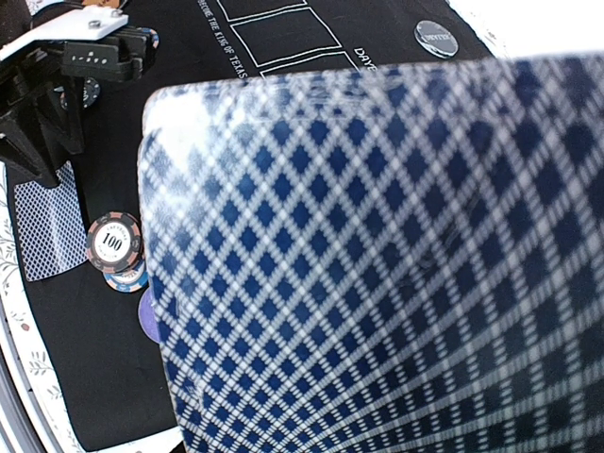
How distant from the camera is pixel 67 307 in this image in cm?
18.6

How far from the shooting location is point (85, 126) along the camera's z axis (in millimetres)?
224

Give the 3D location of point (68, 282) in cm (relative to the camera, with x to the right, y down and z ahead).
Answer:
(-17.4, 4.3, 19.1)

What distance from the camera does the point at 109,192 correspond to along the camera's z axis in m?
0.22

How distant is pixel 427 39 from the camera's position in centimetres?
32.9

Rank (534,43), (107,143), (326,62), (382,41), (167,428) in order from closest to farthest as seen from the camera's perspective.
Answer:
(167,428) < (107,143) < (326,62) < (382,41) < (534,43)

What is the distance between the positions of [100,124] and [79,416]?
0.23 metres

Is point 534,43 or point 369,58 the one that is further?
point 534,43

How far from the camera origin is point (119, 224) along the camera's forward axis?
0.598ft

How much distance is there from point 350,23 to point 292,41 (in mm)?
82

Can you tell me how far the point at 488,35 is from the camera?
385mm

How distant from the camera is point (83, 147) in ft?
0.71

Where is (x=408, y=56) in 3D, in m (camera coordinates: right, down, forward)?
(0.117, -0.190, 0.316)

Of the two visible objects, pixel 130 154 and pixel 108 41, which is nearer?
pixel 108 41

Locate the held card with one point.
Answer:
(377, 265)

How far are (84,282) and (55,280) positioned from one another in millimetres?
27

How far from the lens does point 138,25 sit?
0.853 feet

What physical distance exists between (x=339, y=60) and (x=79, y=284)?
302mm
